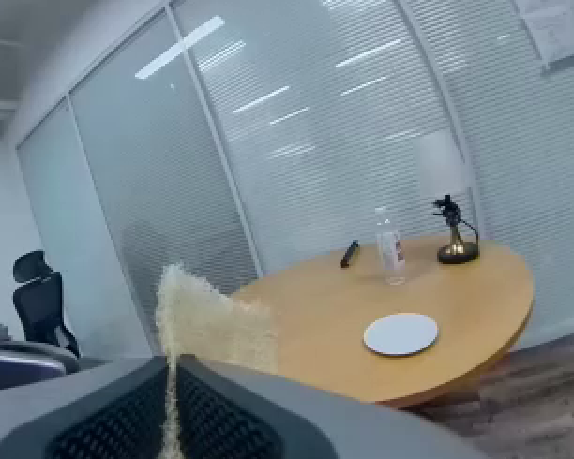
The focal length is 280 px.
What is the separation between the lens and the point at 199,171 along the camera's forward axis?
5.049ft

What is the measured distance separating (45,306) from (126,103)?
1.503m

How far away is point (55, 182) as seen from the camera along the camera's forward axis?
184.1 cm

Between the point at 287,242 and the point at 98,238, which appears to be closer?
the point at 287,242

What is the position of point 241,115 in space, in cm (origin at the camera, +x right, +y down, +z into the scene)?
(-21.5, -60.1, 142.2)

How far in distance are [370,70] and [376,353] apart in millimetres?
1184

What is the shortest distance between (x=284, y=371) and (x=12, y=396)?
61.2 cm

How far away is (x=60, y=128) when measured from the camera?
1716 mm

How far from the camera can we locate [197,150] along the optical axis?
1.518 meters

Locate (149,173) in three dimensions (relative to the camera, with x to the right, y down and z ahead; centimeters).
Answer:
(-85.0, -36.4, 161.3)

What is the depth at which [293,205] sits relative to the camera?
1462 mm

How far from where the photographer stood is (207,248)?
1630 millimetres

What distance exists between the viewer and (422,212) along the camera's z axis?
1336mm

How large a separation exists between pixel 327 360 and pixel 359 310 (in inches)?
8.99

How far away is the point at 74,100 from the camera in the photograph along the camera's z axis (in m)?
1.626

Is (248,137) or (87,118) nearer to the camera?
(248,137)

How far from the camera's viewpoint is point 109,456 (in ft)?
0.182

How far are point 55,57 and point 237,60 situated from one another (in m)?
1.719

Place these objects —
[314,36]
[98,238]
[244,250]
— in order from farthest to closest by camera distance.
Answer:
1. [98,238]
2. [244,250]
3. [314,36]

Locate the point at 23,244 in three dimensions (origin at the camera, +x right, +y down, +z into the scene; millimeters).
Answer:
(-2465, 171, 1912)

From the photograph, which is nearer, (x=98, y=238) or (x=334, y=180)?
(x=334, y=180)

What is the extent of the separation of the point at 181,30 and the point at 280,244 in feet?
4.485

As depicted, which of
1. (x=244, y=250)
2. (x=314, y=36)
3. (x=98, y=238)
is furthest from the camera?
(x=98, y=238)
